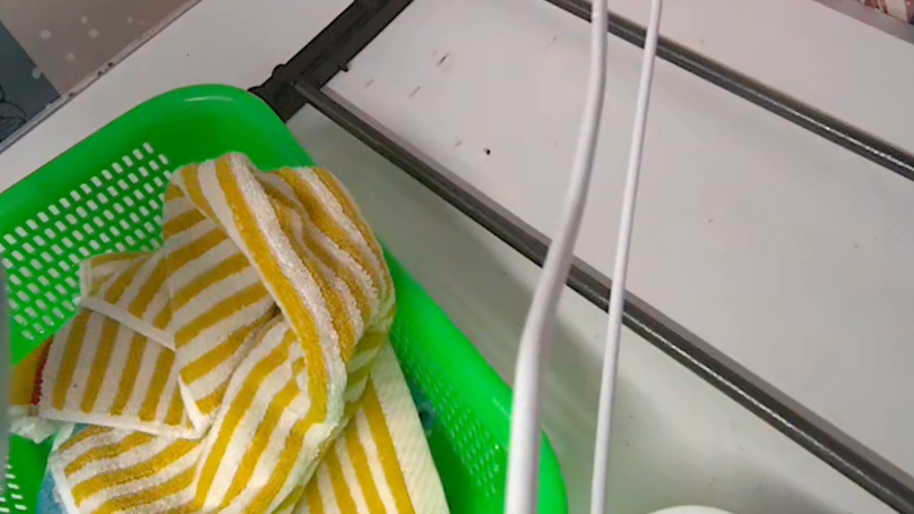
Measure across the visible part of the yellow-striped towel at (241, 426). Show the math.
True size ≈ 17.3 cm
Opposite edges: (51, 472), (406, 387)
Size in pixels = √((406 - 51)² + (472 - 387)²) = 365 px
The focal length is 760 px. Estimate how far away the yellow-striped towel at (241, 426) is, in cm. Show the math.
Depth = focal length · true size / size in pixels = 760 · 17.3 / 365 = 36.0 cm
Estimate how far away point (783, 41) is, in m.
0.577
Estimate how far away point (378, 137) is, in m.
0.557
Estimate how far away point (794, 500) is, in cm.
40.5
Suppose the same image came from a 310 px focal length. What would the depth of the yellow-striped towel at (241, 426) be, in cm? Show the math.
Depth = focal length · true size / size in pixels = 310 · 17.3 / 365 = 14.7 cm
